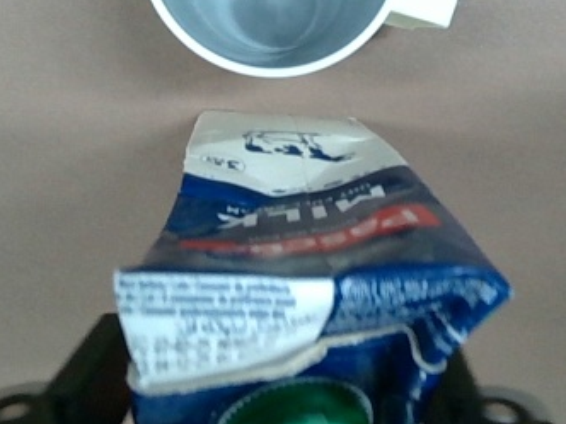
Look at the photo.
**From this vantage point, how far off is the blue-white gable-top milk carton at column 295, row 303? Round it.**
11 cm.

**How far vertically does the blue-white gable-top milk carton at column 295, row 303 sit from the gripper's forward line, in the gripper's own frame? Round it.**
Up: 4 cm.

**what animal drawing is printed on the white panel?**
It looks like a dark blue drawing of a cow.

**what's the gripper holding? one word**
carton

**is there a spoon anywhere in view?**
no, no spoon

